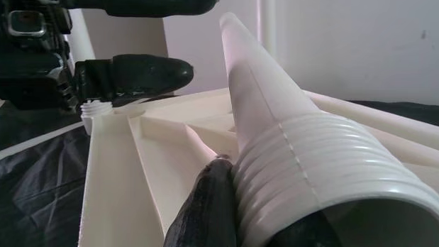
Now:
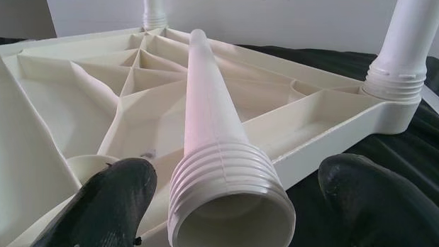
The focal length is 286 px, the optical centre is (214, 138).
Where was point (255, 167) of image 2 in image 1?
moved
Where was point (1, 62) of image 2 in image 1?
[127, 123]
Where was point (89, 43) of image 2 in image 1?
[203, 102]
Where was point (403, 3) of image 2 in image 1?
out of view
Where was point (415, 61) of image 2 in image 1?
out of view
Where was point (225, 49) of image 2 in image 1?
[353, 110]
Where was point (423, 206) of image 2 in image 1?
on the gripper
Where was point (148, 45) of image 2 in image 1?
hidden
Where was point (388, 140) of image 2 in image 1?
out of view
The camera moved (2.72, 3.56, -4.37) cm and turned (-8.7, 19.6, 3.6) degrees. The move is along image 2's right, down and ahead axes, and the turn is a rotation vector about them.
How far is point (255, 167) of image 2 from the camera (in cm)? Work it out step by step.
Same point in image 1: it moved, so can't triangulate
Depth by eye ~ 10.7 cm
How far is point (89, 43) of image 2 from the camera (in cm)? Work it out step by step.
Same point in image 1: (203, 102)
Lens distortion: small
With the camera's turn undone = (203, 102) rotated by (8.7, -19.6, -3.6) degrees = (93, 56)
Parallax in y = 56 - 43 = 13 px
Pixels from centre = 56 - 138 = -82 px
Depth = (focal length * move down - pixels from centre * move ahead) / parallax = (286 * 3.56 - (-82) * (-4.37)) / 13 = (1018.16 - 358.34) / 13 = 659.82 / 13 = 50.8 cm
